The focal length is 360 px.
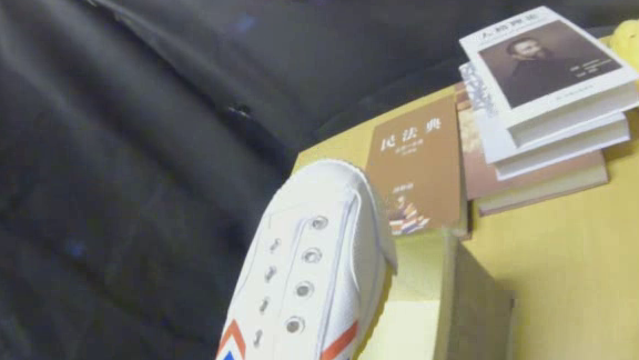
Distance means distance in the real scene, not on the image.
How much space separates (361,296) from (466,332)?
12.3 cm

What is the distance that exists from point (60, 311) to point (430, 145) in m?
0.826

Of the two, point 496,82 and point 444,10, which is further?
point 444,10

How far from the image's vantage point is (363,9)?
0.720 m

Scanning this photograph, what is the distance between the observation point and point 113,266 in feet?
2.367

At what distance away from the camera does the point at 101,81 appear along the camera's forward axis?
837 millimetres

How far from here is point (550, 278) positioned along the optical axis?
305 mm

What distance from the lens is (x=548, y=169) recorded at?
1.133 ft

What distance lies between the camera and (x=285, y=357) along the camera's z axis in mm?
115

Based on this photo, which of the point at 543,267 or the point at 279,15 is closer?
the point at 543,267

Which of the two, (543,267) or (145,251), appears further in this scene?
(145,251)

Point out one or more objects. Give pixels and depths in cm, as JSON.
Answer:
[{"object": "brown book", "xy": [418, 168], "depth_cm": 50.8}, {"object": "open storage box", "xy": [466, 349], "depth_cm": 19.6}, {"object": "white canvas shoe", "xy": [305, 283], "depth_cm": 13.2}]

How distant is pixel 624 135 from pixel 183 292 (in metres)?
0.917

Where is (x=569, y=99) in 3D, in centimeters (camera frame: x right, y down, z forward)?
(24.5, -10.5, 29.4)

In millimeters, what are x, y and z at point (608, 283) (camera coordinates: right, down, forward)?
(279, 98, 255)

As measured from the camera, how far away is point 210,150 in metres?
0.962

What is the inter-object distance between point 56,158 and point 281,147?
2.091 feet

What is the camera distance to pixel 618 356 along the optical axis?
0.658 ft
